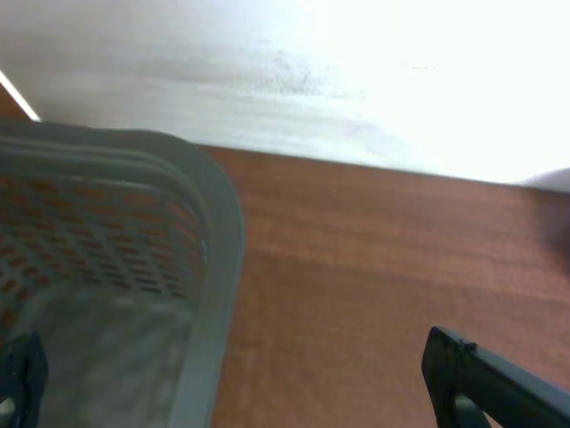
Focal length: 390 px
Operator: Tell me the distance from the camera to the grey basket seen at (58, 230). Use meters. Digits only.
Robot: 0.328
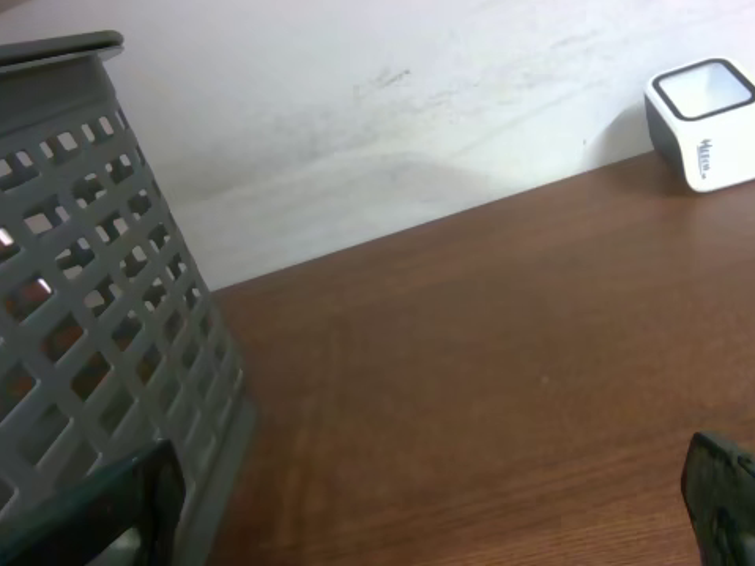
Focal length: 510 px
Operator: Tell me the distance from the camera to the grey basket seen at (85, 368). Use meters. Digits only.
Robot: 0.243
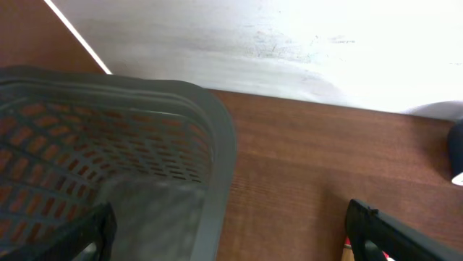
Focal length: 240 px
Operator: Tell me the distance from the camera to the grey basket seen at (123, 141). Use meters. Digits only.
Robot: 0.325
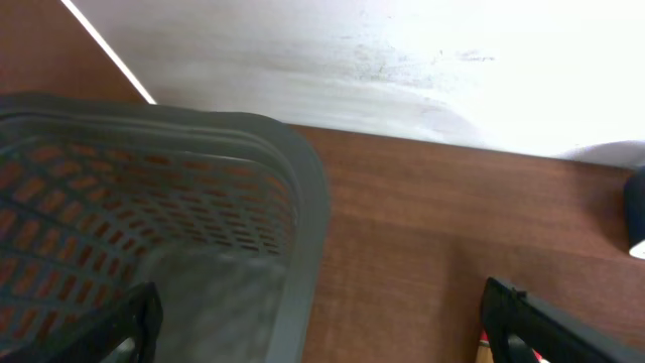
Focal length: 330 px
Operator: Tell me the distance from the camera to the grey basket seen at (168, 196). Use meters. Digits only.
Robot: 0.325
